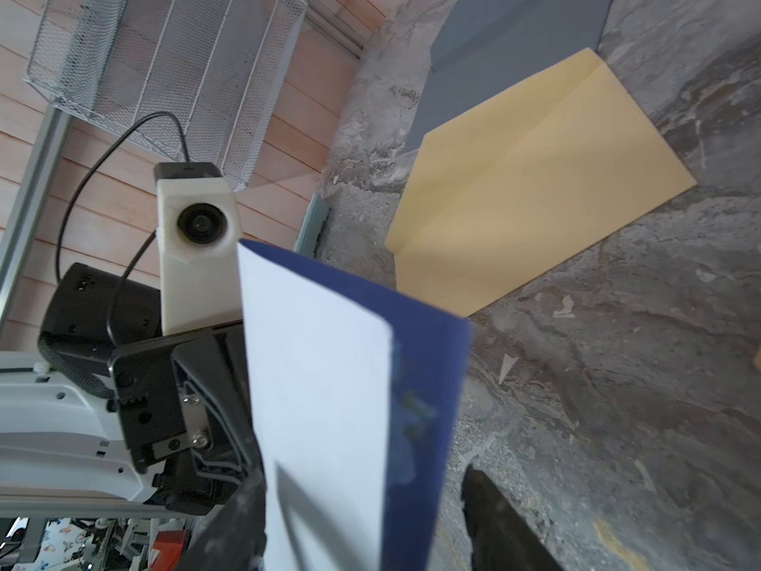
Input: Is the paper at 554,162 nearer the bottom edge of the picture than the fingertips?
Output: no
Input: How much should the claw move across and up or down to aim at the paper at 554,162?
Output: right: 12.6 centimeters; up: 6.2 centimeters
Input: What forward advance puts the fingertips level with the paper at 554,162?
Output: 18.7 centimeters
